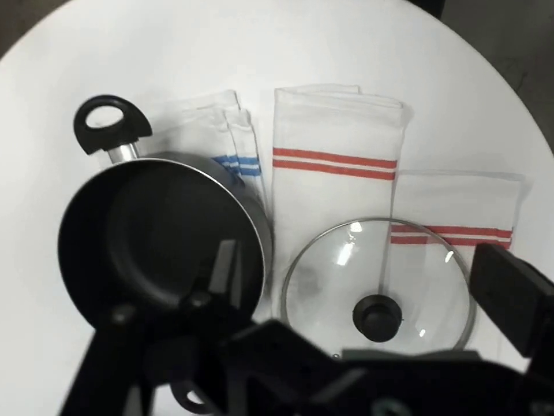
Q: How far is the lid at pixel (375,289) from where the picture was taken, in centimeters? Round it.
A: Roughly 56 cm.
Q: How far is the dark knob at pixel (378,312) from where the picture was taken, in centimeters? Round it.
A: Roughly 52 cm.
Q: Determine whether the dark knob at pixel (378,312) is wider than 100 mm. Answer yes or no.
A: no
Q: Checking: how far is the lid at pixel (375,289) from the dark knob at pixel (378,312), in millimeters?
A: roughly 51 mm
